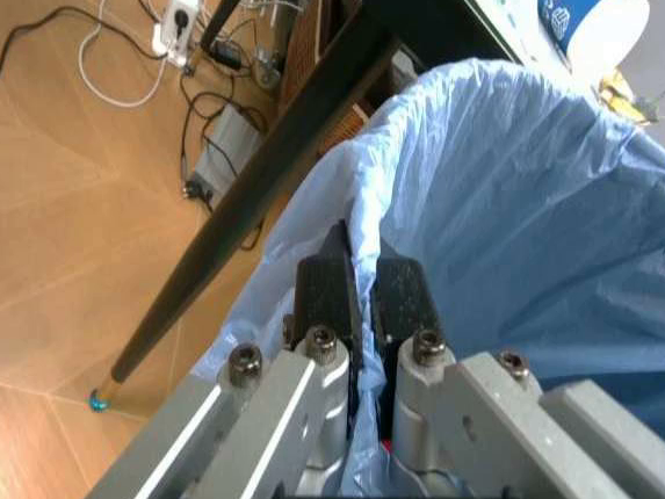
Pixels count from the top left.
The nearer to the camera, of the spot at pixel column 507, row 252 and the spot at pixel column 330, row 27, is the spot at pixel column 507, row 252.
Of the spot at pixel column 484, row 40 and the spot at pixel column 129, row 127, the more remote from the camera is the spot at pixel column 129, row 127.
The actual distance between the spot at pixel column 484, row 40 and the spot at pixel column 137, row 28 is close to 111.3 centimetres.
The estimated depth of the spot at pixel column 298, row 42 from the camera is 116.9 centimetres.
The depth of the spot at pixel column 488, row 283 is 23.0 centimetres.
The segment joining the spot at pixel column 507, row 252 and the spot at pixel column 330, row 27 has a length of 98.2 centimetres.
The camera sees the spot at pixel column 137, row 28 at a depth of 106.0 centimetres.
